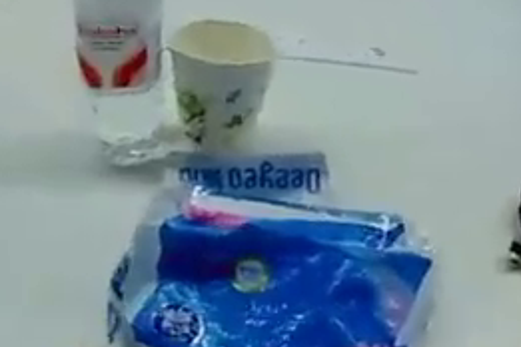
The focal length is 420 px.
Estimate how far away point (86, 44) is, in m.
0.203
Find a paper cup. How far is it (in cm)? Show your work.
Location: (222, 102)
Edge pixels: (174, 83), (268, 83)
Size in pixels = 268 - 174 = 94 px
True size ~ 6.0 cm
Distance from the camera = focal length * true size / size in pixels = 420 * 6.0 / 94 = 26.8 cm
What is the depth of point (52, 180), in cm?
24.7
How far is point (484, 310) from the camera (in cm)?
24.2
